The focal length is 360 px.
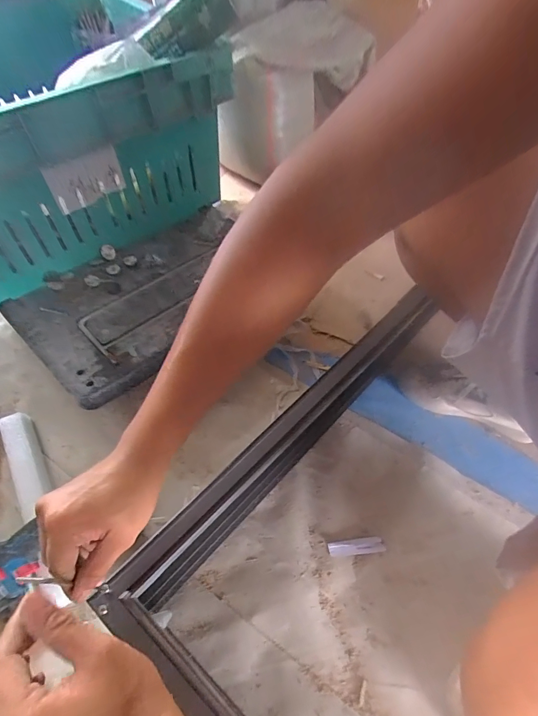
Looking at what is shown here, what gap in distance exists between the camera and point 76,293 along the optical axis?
66.4cm

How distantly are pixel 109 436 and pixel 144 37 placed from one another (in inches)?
23.60

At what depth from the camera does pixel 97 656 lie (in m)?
0.20

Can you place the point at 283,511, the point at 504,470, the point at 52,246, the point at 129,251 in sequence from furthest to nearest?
the point at 129,251
the point at 52,246
the point at 504,470
the point at 283,511

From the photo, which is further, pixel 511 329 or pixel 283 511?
pixel 283 511

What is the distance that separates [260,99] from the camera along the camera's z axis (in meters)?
0.96

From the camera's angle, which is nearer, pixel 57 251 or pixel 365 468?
pixel 365 468

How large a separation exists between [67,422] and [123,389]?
17.4 cm

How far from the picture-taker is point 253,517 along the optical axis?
0.54m

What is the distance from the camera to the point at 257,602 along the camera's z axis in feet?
1.49

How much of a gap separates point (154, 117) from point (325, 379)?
1.557 feet

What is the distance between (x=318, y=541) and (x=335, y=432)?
203 millimetres

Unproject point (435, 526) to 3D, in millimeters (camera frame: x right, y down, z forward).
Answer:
(278, 291, 538)

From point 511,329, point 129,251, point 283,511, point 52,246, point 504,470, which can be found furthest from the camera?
point 129,251

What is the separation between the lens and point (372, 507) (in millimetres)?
557

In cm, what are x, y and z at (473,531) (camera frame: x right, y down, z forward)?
(33.7, 29.6, 52.9)

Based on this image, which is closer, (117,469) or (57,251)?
(117,469)

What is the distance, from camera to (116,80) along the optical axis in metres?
0.59

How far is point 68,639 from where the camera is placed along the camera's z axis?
207 mm

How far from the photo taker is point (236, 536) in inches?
20.49

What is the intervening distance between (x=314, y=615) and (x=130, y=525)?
32.9 centimetres

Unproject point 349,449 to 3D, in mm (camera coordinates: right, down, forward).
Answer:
(147, 182, 624)

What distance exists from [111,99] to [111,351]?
1.113 ft
